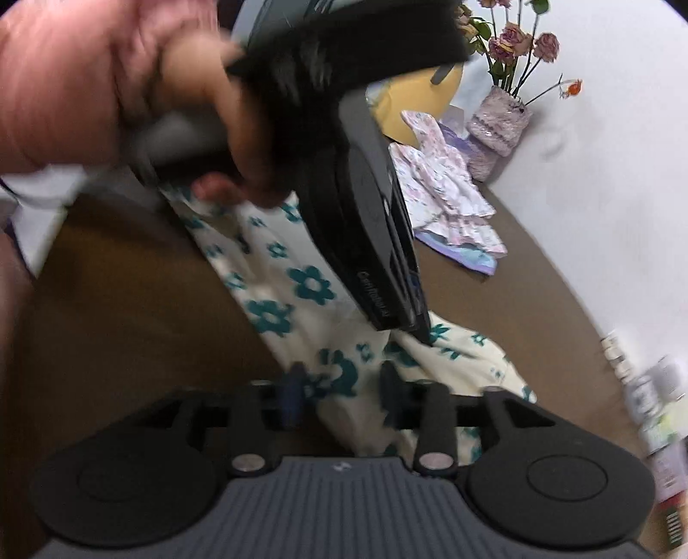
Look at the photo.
i need the depth for the point at column 590, row 225
A) 521 mm
B) 242 mm
C) 1123 mm
Answer:
A) 521 mm
Measured from the camera, is the point at column 234, row 123 farther than the point at column 511, row 144?
A) Yes
B) No
Answer:
B) No
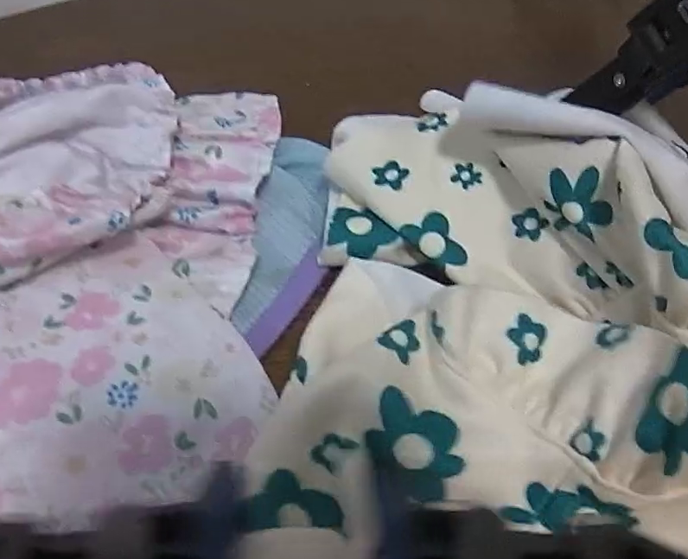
i need the depth for the point at column 615, row 112
A) 329 mm
B) 211 mm
Answer:
B) 211 mm
Measured from the camera, is the point at column 538, row 458 farther than the point at column 363, row 211?
A) Yes
B) No
Answer:
B) No
